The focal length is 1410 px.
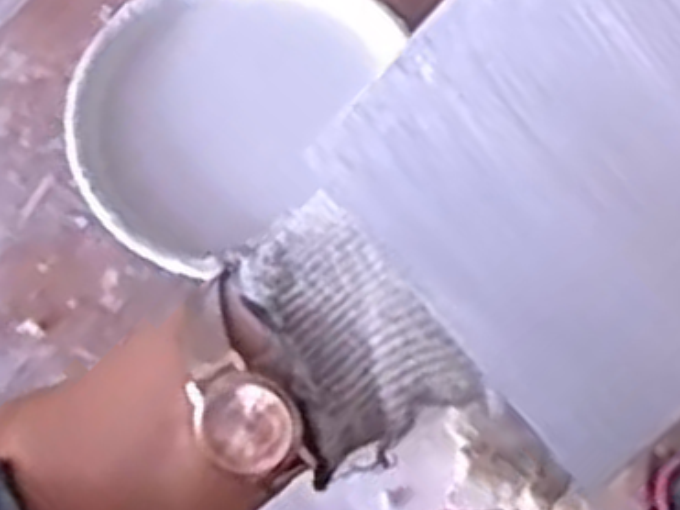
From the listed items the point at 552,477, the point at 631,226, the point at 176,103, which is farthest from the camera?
the point at 176,103

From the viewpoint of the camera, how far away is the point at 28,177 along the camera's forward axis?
29.33 inches

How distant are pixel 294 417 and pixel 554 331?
68 mm

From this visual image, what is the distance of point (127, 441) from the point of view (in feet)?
1.18

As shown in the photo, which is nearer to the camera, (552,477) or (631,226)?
(631,226)

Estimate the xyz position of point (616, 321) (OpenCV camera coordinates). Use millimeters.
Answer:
(65, 16, 326)

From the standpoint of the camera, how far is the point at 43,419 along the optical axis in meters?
0.37

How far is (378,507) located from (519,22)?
1.196ft

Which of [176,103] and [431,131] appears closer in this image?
[431,131]

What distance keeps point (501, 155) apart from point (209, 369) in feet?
0.30

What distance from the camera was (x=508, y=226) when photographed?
0.34 meters

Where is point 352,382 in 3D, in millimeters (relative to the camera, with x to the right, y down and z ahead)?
(3, 32, 351)

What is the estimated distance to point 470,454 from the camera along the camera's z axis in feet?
2.00

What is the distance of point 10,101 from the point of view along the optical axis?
2.516 feet

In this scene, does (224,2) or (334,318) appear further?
(224,2)

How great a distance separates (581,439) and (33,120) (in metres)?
0.50

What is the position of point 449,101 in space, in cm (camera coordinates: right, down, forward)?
(2.7, -3.7, 34.0)

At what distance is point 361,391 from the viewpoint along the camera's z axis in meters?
0.35

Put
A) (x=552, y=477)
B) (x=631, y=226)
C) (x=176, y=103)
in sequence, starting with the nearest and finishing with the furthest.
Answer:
1. (x=631, y=226)
2. (x=552, y=477)
3. (x=176, y=103)

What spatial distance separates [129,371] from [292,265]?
0.05 m

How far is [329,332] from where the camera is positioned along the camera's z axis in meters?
0.35

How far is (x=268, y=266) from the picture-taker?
1.183ft

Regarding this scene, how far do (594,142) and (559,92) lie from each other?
0.047 feet
